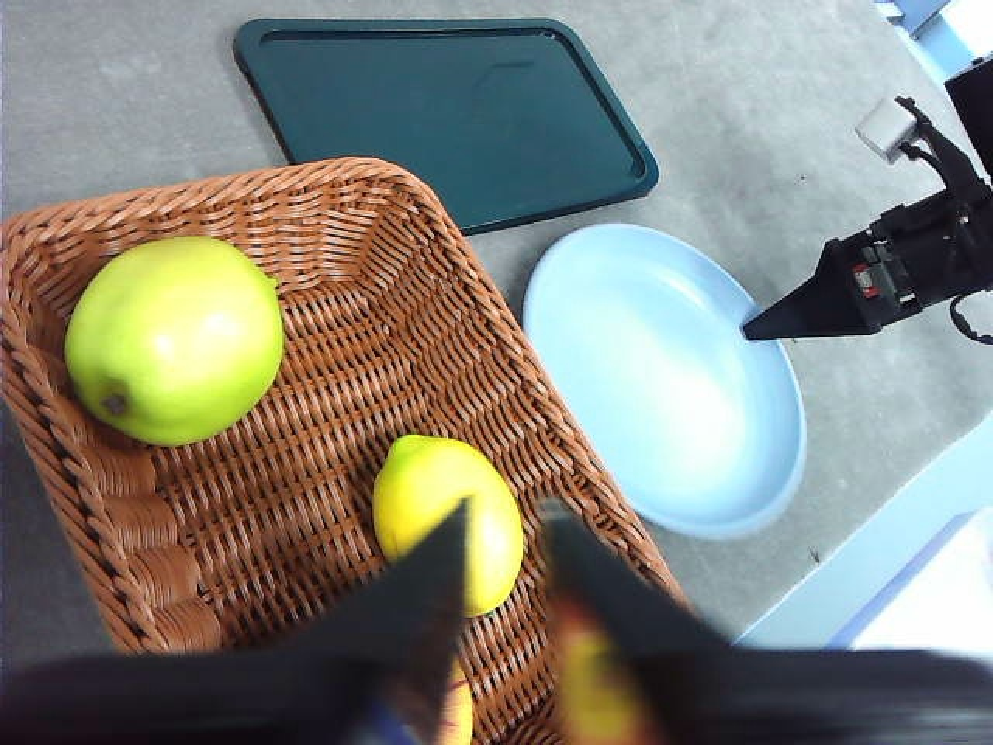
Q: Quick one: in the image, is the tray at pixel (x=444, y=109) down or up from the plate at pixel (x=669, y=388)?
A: up
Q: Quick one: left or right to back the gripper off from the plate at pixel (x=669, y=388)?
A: left
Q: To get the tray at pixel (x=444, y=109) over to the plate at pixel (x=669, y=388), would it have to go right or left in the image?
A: right
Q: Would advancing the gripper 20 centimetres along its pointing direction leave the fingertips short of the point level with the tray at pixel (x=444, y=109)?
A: yep
